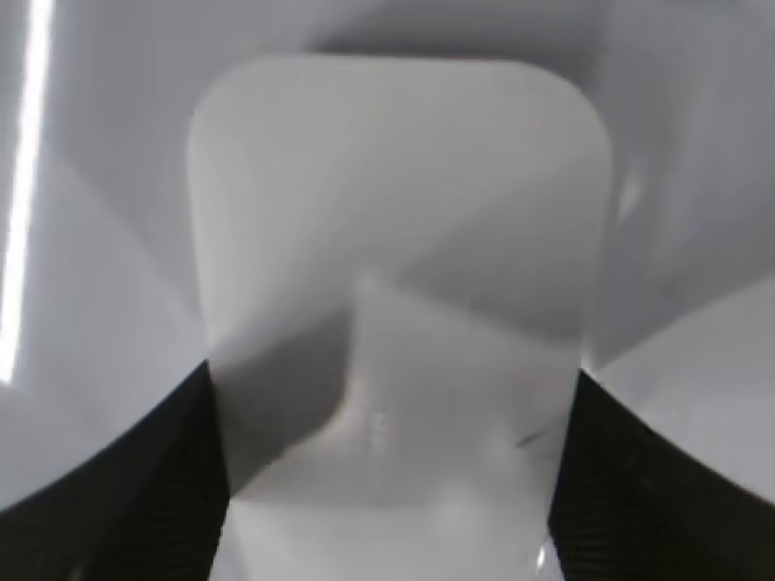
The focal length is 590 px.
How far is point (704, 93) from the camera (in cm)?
9.0
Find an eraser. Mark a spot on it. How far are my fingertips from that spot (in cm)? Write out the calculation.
Where the fingertips would meet: at (384, 393), depth ≈ 12.1 cm
Eraser: at (401, 242), depth ≈ 9.0 cm
Forward = object depth - fingertip depth = 9.0 - 12.1 = -3.1 cm
Right of the fingertips ≈ 0.3 cm
Down from the fingertips ≈ -2.9 cm
Straight-line distance = √(forward² + right² + down²) = √((-3.1)² + 0.3² + (-2.9)²) = 4.3 cm
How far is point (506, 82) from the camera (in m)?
0.081
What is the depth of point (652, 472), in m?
0.077
